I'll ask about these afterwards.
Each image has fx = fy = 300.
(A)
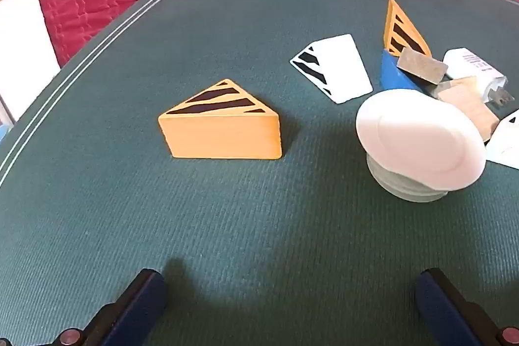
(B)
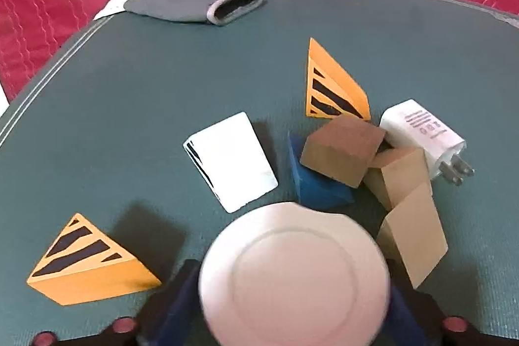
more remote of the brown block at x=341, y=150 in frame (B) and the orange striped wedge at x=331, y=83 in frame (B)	The orange striped wedge
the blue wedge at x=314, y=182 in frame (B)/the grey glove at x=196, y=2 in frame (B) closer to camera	The blue wedge
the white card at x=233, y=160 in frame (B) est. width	3.2cm
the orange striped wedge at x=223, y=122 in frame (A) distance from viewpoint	13.1cm
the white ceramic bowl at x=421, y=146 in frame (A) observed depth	13.1cm
